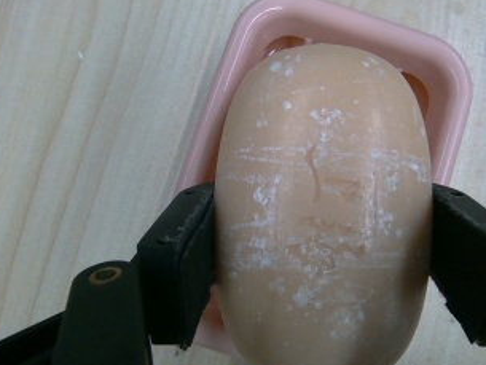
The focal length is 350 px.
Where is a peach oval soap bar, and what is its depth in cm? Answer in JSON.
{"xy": [324, 180], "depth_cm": 7.3}
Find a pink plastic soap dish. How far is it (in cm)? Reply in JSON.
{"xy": [287, 21], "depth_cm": 12.2}
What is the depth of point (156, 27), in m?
0.15
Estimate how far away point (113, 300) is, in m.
0.06
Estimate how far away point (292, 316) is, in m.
0.07
